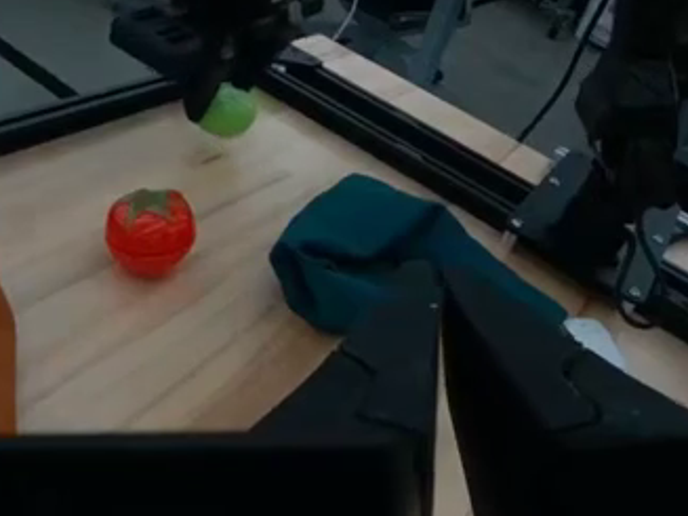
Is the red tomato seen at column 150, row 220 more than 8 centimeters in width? no
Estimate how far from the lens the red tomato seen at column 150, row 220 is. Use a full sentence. Along the camera's viewing axis, the red tomato seen at column 150, row 220 is 40.9 centimeters out.
